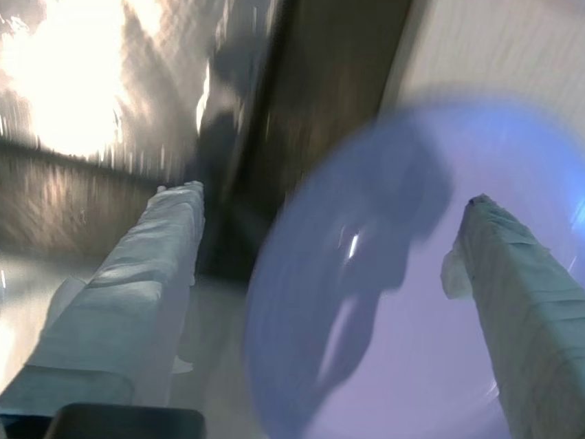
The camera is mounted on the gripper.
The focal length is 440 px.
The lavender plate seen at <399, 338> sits 9 inches from the camera.
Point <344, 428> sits 9 inches from the camera.
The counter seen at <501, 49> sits 9 inches from the camera.
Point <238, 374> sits 9 inches from the camera.
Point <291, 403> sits 8 inches from the camera.
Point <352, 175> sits 8 inches from the camera.
